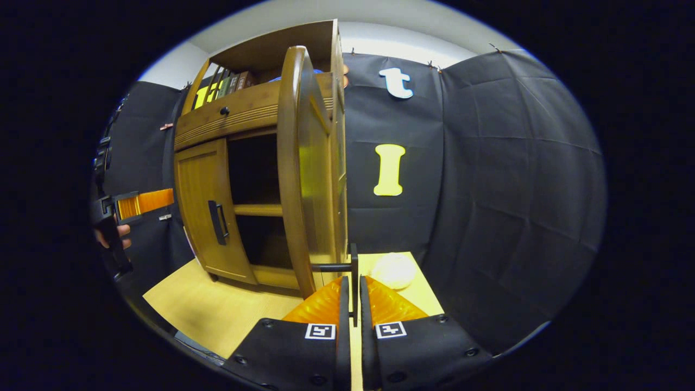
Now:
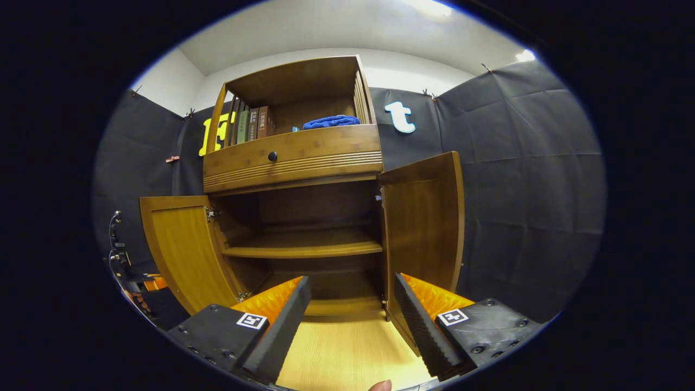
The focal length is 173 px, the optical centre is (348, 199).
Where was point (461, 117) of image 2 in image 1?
[466, 89]
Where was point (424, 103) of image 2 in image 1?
[427, 74]
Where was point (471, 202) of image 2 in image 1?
[468, 181]
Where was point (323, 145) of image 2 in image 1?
[270, 96]
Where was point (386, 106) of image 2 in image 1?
[381, 71]
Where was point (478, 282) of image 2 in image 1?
[462, 276]
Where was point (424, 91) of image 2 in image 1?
[429, 63]
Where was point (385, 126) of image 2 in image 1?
[377, 89]
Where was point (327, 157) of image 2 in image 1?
[271, 106]
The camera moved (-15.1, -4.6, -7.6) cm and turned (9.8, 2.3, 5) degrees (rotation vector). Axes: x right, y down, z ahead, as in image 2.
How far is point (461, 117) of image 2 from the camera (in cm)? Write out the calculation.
Same point in image 1: (466, 89)
Lens distortion: too large to triangulate
Depth by eye ~ 84.8 cm
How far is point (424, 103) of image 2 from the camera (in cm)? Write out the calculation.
Same point in image 1: (427, 74)
Lens distortion: too large to triangulate
Depth by eye ~ 105.1 cm
